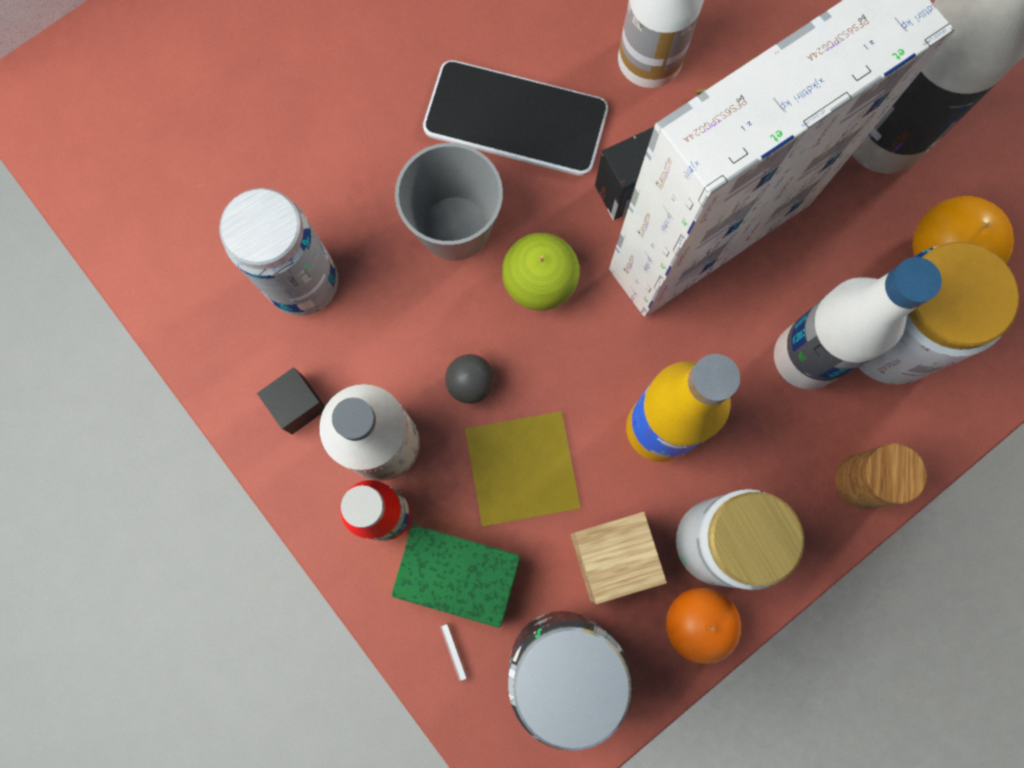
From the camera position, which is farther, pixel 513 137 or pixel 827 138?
pixel 513 137

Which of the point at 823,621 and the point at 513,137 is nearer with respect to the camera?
the point at 513,137

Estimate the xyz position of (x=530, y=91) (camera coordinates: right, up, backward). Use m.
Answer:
(0.017, 0.271, -0.865)

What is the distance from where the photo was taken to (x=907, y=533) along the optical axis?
1.51 metres

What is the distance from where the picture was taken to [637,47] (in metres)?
0.82

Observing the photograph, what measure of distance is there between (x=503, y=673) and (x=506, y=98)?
1.684 ft

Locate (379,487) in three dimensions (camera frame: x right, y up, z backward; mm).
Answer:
(-101, -79, -707)

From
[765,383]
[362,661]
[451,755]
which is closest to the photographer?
[451,755]

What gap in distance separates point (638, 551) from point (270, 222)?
14.98 inches

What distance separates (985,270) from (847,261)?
0.521 feet

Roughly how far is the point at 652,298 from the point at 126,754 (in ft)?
3.89

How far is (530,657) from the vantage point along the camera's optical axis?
2.094 ft

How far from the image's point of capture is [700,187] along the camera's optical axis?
0.56 meters

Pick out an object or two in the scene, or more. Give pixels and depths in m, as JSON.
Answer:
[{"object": "phone", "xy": [516, 117], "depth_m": 0.860}, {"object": "jar", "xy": [741, 540], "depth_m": 0.662}]

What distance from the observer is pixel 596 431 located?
81.4 cm

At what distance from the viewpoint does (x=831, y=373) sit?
2.464ft

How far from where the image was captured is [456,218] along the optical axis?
84.7 centimetres

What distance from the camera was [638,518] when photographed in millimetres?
743
